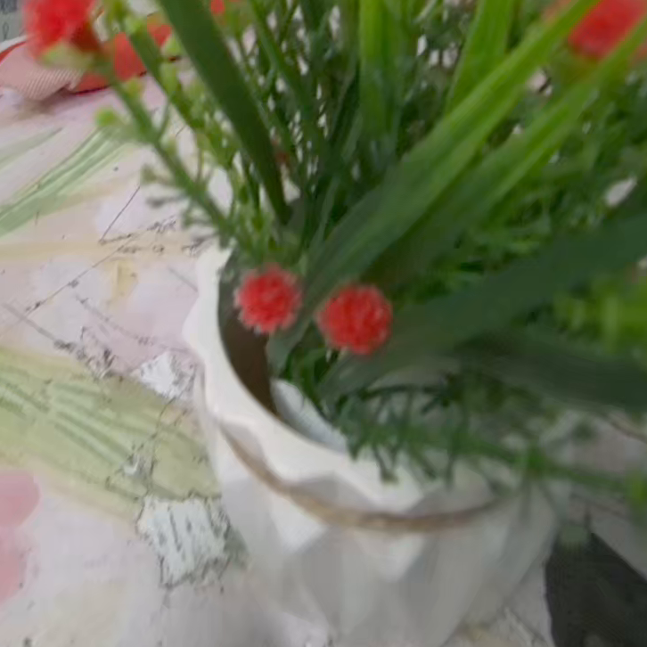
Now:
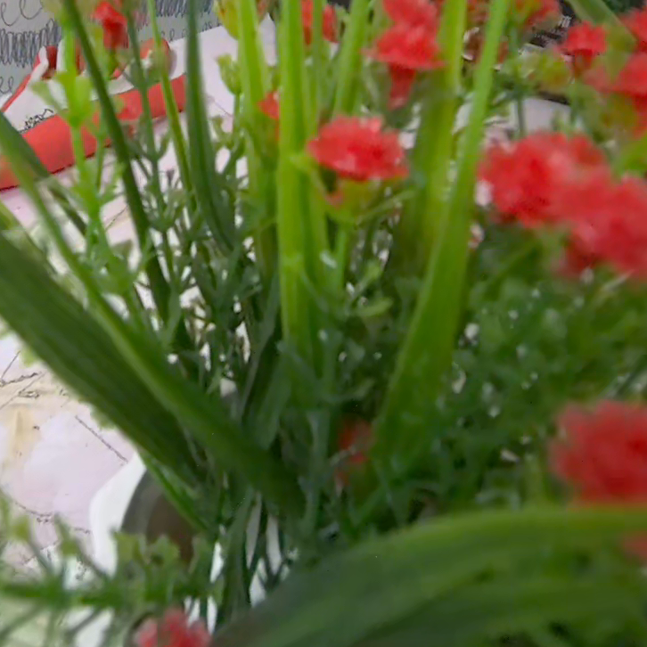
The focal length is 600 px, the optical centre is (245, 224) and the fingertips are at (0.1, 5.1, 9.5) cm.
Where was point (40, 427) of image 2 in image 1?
[137, 274]
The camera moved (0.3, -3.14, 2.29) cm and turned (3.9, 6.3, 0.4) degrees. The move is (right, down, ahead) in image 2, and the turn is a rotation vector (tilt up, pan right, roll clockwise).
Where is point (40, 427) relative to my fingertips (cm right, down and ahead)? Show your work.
In image 1: (137, 274)
Lens distortion: small, but non-square pixels can throw off triangulation
Estimated depth ≈ 21.3 cm
Right of the camera ≈ -7.3 cm
Down from the camera ≈ 6.7 cm
Offset = (right, down, depth) − fingertips = (-7.3, 6.7, 21.3) − (0.1, 5.1, 9.5) = (-7.4, 1.6, 11.8) cm
Between the fingers? no
